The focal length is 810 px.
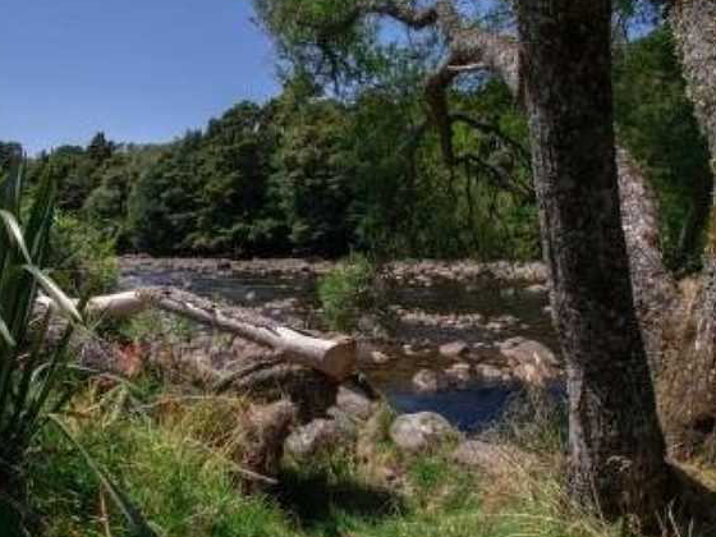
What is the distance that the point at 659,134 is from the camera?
12581 mm

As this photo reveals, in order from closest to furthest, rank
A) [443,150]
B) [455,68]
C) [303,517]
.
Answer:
1. [303,517]
2. [455,68]
3. [443,150]

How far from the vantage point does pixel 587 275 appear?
3806mm

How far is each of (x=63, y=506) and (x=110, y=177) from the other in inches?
2480

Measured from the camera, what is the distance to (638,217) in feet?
18.7

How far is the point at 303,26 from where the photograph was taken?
10.9m

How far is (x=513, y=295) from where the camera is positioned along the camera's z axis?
863 inches

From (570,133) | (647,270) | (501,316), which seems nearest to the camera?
(570,133)

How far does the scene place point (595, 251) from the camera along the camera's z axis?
149 inches

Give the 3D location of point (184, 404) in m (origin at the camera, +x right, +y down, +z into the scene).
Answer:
(-1.03, 0.81, 4.78)

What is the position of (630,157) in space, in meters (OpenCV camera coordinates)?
(2.02, -0.82, 6.12)

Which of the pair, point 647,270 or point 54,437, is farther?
point 647,270

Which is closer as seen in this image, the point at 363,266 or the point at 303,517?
the point at 303,517

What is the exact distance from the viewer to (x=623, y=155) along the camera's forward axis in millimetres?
6016

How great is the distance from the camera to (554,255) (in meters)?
3.87

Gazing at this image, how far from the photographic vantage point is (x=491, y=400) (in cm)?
1121

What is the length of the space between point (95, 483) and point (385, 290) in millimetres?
10535

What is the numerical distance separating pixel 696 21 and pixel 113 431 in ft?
15.7

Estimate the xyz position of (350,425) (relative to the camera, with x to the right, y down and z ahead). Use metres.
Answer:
(-0.06, 1.30, 6.78)

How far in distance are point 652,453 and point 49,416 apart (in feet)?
9.21

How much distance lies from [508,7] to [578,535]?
825 cm

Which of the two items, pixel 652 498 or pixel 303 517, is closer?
pixel 652 498

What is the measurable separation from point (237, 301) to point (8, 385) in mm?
20208
